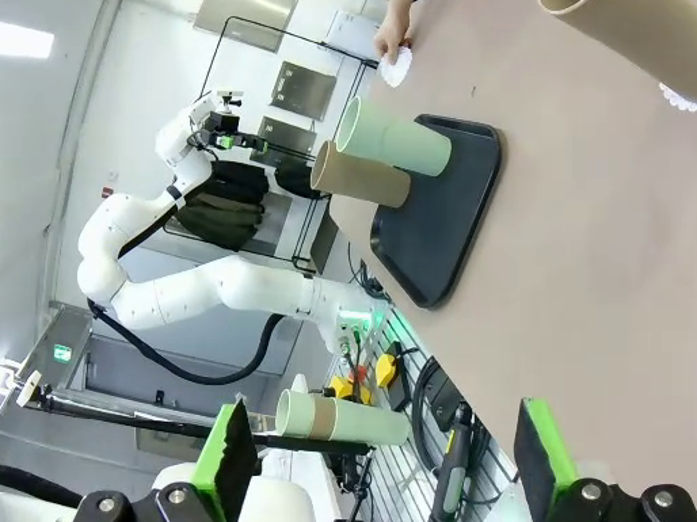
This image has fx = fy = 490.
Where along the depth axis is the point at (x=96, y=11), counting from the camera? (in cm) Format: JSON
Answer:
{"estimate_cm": 348.4}
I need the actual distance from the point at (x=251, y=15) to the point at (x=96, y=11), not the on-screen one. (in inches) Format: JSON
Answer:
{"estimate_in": 55.4}
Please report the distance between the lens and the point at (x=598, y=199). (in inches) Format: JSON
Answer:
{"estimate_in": 16.4}
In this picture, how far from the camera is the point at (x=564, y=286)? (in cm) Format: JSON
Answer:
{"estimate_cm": 43.5}
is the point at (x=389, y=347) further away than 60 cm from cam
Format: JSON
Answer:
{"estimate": true}
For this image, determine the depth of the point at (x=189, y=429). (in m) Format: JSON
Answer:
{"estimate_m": 0.761}
